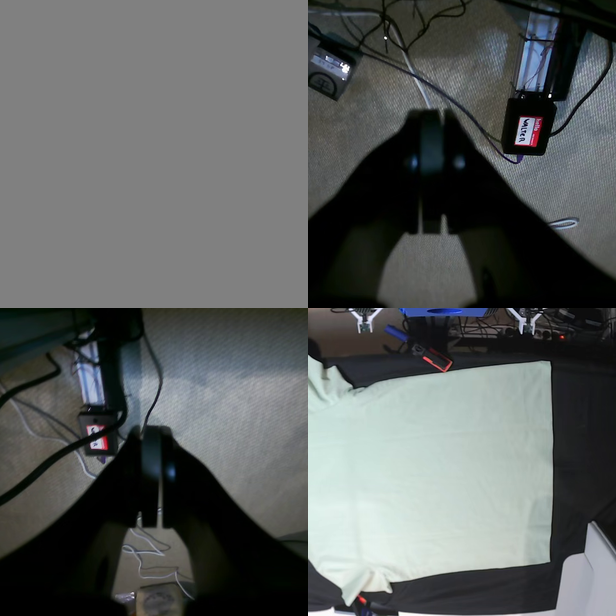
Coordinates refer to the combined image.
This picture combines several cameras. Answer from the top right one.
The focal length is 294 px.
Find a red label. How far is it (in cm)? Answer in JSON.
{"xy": [530, 129], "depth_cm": 63.8}
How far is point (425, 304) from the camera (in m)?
1.112
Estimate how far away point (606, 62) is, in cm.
64.9
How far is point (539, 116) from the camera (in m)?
0.620
